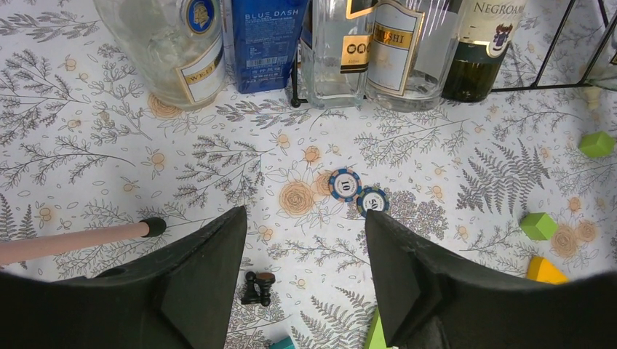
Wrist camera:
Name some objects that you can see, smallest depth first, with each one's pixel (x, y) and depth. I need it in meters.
- pink stick: [24, 249], 0.194 m
- clear glass bottle: [176, 46], 0.235 m
- blue box: [266, 33], 0.259 m
- clear glass bottle: [414, 43], 0.291 m
- clear glass bottle: [335, 35], 0.296 m
- black chess piece: [251, 296], 0.318 m
- dark wine bottle: [487, 30], 0.320 m
- black chess piece: [264, 281], 0.320 m
- blue poker chip: [345, 185], 0.369 m
- green block: [537, 226], 0.385 m
- green block: [596, 145], 0.426 m

